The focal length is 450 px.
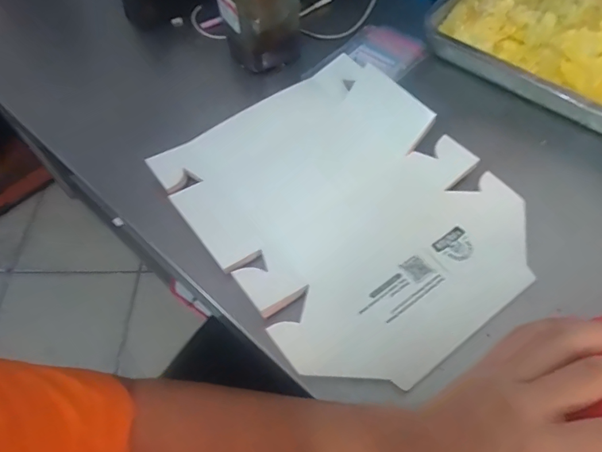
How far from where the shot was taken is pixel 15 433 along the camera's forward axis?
0.269 meters

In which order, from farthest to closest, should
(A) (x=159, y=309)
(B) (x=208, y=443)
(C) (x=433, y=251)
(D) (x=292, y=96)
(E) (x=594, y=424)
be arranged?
(A) (x=159, y=309) > (D) (x=292, y=96) > (C) (x=433, y=251) > (B) (x=208, y=443) > (E) (x=594, y=424)

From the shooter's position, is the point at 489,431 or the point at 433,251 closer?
the point at 489,431

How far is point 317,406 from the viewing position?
34.7 centimetres

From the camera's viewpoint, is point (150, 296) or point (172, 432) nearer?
point (172, 432)

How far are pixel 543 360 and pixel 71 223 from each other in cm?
139.2

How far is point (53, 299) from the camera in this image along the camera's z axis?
1312mm

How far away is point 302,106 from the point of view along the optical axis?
530mm

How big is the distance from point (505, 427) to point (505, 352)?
0.173 feet

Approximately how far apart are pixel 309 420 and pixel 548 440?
0.537 ft

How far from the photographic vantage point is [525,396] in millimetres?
264

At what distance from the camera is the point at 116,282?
1327 mm

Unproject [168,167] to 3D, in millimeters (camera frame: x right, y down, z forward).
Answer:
(-143, -63, 490)

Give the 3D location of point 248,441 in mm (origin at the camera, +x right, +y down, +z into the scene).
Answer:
(-39, 161, 338)

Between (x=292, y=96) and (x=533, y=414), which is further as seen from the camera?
(x=292, y=96)

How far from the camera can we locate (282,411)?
35.1cm

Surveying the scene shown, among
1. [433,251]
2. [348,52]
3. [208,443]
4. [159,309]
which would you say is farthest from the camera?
[159,309]

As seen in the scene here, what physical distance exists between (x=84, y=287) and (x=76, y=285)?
2.6 centimetres

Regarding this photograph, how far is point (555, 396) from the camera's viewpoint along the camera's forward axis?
25.3 cm

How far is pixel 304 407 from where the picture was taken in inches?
13.74

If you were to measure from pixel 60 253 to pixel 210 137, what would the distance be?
3.507 feet

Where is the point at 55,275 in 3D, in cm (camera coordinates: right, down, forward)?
(-72.0, 14.6, 134.3)

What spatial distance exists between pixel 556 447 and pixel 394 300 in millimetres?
179
